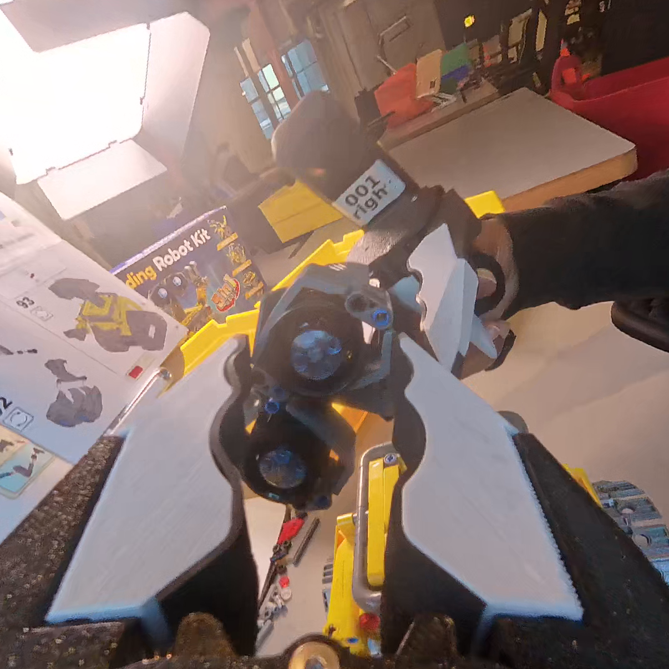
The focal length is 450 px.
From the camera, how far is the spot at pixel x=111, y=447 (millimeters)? The spot at pixel x=111, y=447 sits about 87 mm away.
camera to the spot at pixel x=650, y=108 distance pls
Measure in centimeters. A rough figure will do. Roughly 93 cm.
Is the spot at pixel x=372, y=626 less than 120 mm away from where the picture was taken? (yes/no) No
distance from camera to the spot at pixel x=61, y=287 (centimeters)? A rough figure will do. Around 35 cm.
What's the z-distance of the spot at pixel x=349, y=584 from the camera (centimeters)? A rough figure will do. Estimated at 18 cm.
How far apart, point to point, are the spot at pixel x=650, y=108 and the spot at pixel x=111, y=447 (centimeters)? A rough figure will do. Around 115 cm.
